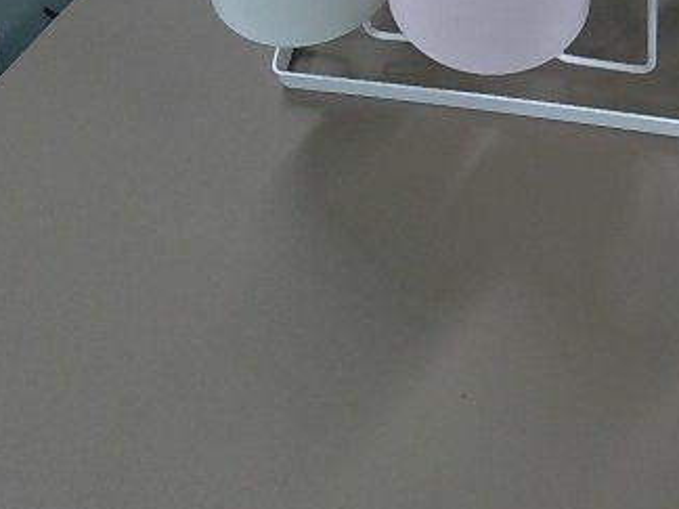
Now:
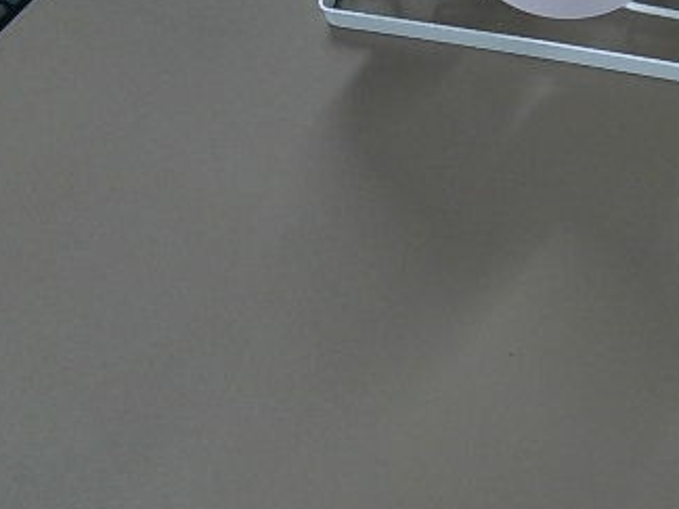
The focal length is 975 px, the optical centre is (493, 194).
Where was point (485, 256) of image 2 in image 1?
[436, 302]
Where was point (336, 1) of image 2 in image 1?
[289, 64]
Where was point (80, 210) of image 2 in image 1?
[49, 274]
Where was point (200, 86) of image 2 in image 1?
[162, 151]
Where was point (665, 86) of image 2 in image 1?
[602, 133]
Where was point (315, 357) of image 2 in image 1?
[276, 406]
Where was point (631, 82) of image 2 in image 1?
[571, 131]
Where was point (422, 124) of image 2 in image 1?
[373, 178]
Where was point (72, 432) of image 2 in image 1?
[43, 489]
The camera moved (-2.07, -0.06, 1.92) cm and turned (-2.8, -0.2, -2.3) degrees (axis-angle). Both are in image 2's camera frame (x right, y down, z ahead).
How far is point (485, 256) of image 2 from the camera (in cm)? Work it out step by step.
Match in image 1: (436, 302)
Lens distortion: small
Without the rotation = (436, 302) rotated by (2.8, 0.2, 2.3) degrees = (436, 252)
Parallax in x = 436 - 485 = -49 px
Pixels from centre = 436 - 493 = -57 px
Depth = (focal length × move right - pixels from centre × move ahead) / parallax = (975 × (-2.07) - (-57) × 1.92) / (-49) = (-2018.25 - (-109.44)) / (-49) = -1908.81 / (-49) = 39.0 cm
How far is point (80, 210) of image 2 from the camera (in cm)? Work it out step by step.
Match in image 1: (49, 274)
Lens distortion: small
Without the rotation = (49, 274) rotated by (2.8, 0.2, 2.3) degrees = (52, 208)
Parallax in x = 52 - 80 = -28 px
Pixels from centre = 52 - 493 = -441 px
Depth = (focal length × move right - pixels from centre × move ahead) / parallax = (975 × (-2.07) - (-441) × 1.92) / (-28) = (-2018.25 - (-846.72)) / (-28) = -1171.53 / (-28) = 41.8 cm
